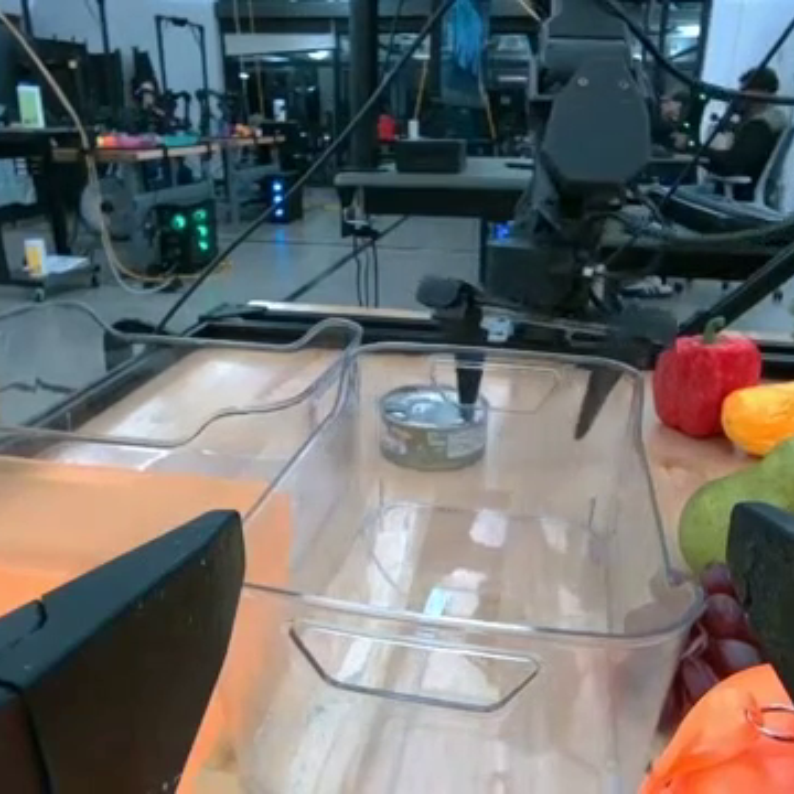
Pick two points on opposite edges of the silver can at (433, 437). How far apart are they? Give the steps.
Actual size ~ 6.0 cm
Edge pixels: (433, 384), (433, 470)
Apparent size = 470 - 384 = 86 px
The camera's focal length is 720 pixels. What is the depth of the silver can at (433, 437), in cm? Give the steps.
Depth = focal length * actual size / apparent size = 720 * 6.0 / 86 = 50.2 cm
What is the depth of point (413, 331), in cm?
76.7
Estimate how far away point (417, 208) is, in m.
1.129
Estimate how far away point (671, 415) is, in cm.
55.8
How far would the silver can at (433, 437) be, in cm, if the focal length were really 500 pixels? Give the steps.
Depth = focal length * actual size / apparent size = 500 * 6.0 / 86 = 34.9 cm
